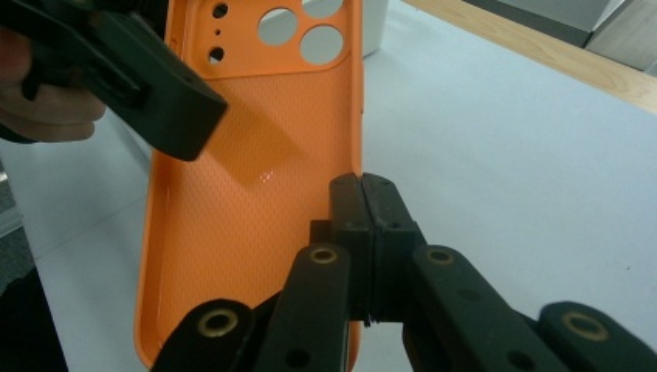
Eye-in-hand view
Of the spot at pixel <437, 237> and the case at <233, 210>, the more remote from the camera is the spot at pixel <437, 237>.
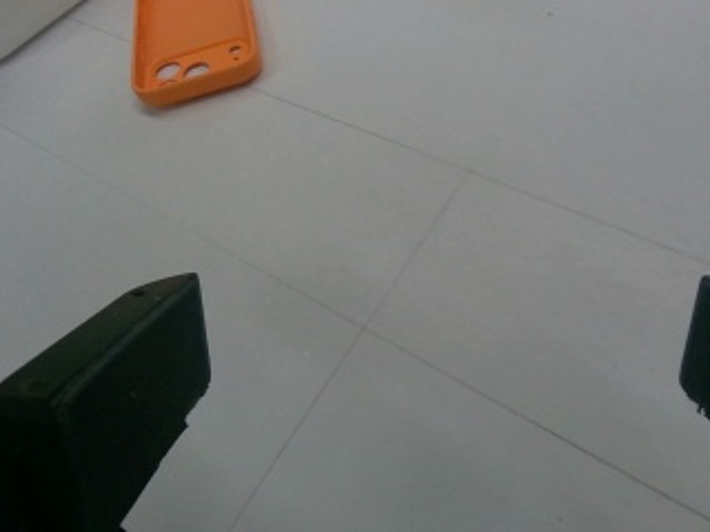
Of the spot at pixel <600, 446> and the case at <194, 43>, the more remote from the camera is the case at <194, 43>.
